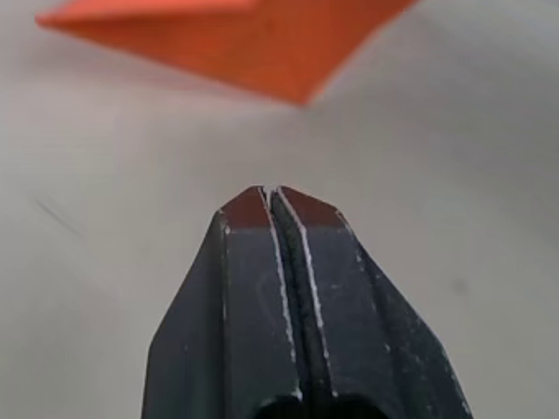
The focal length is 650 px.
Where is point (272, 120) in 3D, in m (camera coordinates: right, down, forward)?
(-0.003, -0.030, 0.215)

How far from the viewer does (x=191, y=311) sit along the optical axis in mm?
69

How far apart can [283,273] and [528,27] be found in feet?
1.016

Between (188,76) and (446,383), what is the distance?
169mm

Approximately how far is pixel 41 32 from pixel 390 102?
0.419 ft

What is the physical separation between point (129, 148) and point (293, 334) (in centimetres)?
13.2

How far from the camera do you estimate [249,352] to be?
0.207 feet

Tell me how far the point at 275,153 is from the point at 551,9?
0.773 feet

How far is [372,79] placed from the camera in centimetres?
25.1

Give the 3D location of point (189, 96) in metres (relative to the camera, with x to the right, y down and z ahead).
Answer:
(-0.029, -0.037, 0.209)

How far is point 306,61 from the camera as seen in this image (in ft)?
0.771

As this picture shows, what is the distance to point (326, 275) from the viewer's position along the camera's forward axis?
2.75 inches

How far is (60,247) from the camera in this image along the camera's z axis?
15.7 centimetres

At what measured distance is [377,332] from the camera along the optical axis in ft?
0.217

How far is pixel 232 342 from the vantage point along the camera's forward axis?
0.063 meters

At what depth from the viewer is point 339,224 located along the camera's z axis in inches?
3.05

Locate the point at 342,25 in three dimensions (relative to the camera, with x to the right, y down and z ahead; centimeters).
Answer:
(2.4, -7.1, 24.9)
